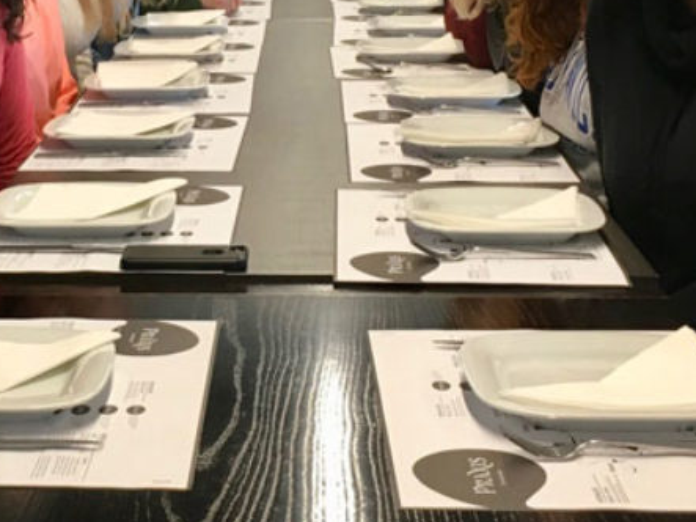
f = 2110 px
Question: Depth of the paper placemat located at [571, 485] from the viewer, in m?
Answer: Estimated at 1.529 m.

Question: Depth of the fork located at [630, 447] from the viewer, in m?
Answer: Estimated at 1.583 m.

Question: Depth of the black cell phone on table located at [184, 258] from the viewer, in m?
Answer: Estimated at 2.010 m.

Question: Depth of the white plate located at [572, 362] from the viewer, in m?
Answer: Estimated at 1.720 m.

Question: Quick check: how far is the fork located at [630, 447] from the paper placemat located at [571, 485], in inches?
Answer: Roughly 3.0 in in a straight line.

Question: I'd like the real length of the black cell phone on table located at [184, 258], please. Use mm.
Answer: Roughly 121 mm at its longest.

